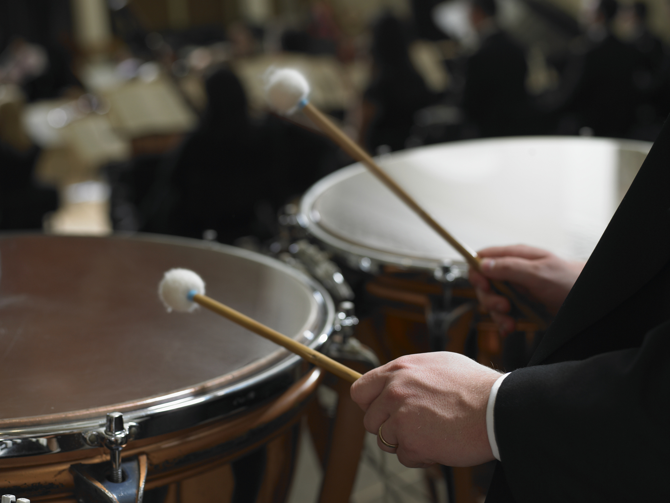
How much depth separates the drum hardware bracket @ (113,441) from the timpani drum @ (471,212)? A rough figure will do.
60 centimeters.
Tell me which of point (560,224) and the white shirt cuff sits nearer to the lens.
The white shirt cuff.
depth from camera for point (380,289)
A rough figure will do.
134 centimeters.
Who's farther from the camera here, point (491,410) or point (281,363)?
Point (281,363).
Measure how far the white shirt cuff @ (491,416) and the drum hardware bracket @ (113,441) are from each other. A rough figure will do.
33 centimeters.
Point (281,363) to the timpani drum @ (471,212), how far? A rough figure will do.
56 centimeters.
